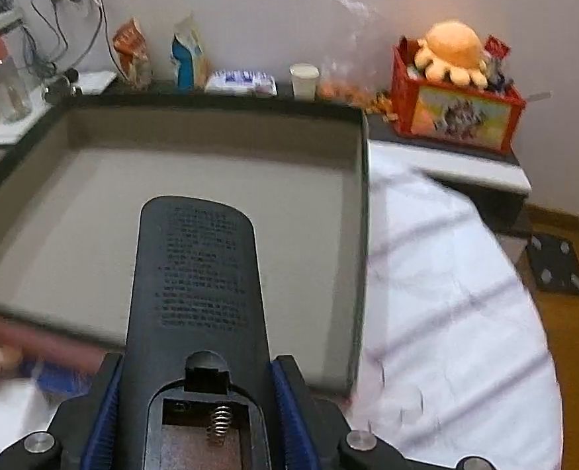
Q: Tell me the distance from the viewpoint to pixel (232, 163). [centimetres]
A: 34.7 centimetres
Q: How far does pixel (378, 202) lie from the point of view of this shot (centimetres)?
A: 32.2 centimetres
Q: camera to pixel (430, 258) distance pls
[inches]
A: 11.1 inches
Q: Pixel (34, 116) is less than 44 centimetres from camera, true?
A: nope
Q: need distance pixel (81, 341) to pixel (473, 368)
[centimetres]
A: 22.5 centimetres
